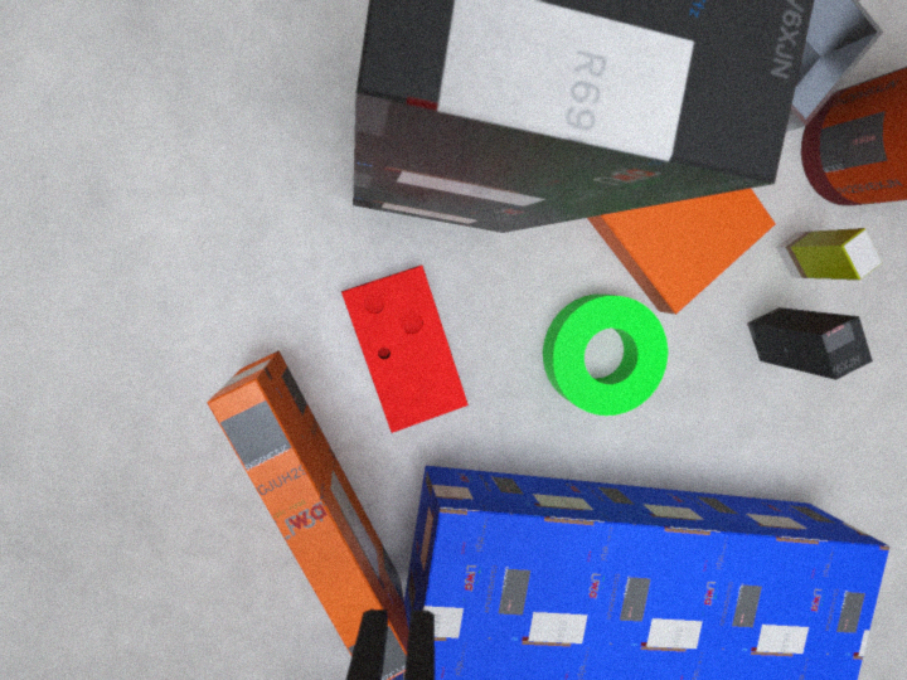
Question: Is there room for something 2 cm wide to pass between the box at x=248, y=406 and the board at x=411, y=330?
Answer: yes

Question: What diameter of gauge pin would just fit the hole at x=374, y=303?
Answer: 1 cm

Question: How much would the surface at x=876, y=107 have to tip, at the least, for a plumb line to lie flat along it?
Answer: 0 deg

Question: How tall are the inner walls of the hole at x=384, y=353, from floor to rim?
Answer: 1 cm

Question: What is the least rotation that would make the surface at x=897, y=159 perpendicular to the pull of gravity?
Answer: 90 deg

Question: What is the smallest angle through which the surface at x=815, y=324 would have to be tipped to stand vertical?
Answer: 0 deg

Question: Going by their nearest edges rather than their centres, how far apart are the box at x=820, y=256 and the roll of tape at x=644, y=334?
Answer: 9 cm

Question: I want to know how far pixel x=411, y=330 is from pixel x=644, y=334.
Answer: 13 cm

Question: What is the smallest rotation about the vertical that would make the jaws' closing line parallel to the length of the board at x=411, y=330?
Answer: 71 deg

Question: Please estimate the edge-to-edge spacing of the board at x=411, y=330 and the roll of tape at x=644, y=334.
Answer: 5 cm

